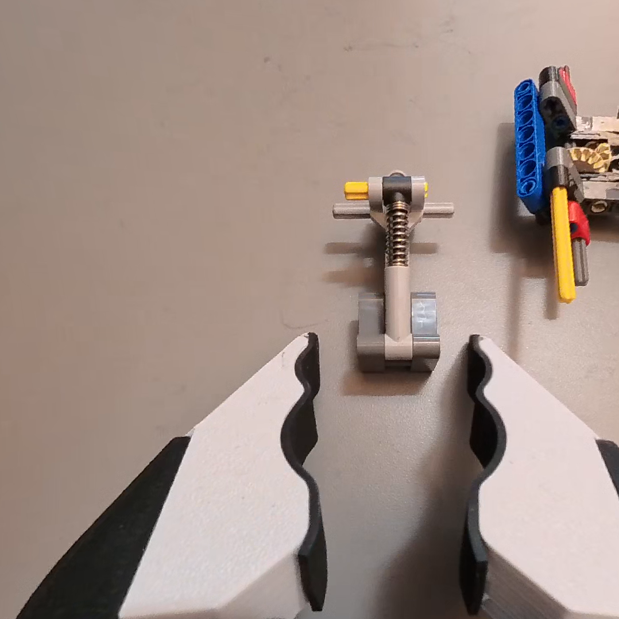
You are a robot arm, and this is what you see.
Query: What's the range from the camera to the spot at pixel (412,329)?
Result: Approximately 0.133 m.
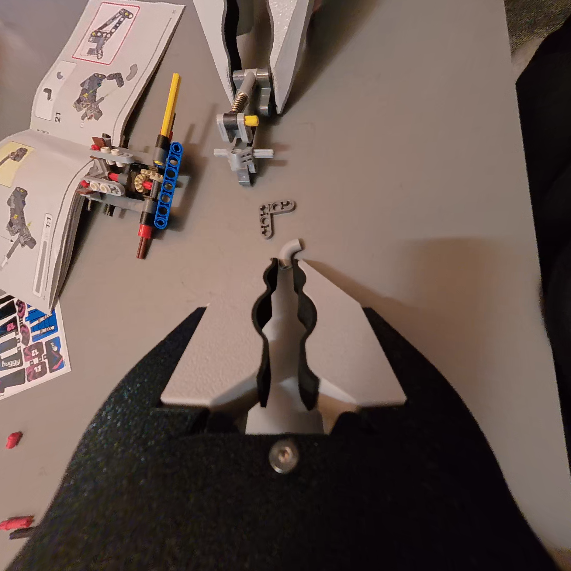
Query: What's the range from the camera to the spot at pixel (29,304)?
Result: Approximately 0.191 m.
